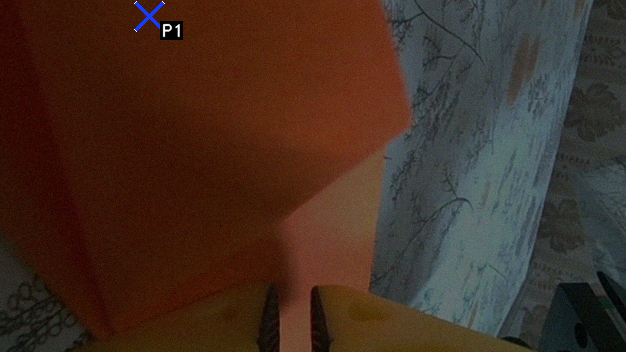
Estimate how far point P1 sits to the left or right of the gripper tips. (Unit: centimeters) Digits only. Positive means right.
-1.7
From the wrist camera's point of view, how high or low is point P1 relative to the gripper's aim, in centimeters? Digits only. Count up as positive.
5.3
